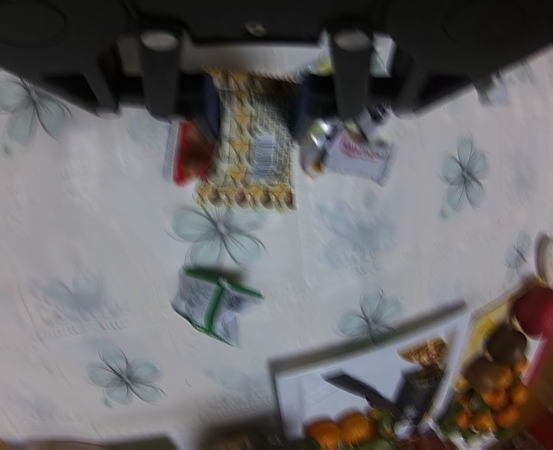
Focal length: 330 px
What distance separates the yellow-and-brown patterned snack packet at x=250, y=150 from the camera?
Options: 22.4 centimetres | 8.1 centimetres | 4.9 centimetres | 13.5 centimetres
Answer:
13.5 centimetres
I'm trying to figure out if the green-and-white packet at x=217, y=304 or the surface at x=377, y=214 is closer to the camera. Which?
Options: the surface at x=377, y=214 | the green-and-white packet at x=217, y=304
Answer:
the green-and-white packet at x=217, y=304
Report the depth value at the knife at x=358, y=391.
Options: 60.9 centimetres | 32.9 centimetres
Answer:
32.9 centimetres
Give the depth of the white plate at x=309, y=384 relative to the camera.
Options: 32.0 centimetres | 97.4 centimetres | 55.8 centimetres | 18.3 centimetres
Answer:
32.0 centimetres
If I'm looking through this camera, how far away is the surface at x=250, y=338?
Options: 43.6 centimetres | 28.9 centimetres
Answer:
28.9 centimetres
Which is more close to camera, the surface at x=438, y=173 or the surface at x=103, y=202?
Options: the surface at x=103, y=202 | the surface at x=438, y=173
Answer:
the surface at x=103, y=202
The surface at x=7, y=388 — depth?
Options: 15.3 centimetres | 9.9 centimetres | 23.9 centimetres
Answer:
23.9 centimetres
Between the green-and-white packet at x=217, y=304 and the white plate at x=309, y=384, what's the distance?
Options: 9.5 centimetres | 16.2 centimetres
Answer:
16.2 centimetres
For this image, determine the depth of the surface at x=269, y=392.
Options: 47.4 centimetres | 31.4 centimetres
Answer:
31.4 centimetres
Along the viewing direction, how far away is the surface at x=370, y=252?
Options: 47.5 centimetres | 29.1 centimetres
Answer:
29.1 centimetres
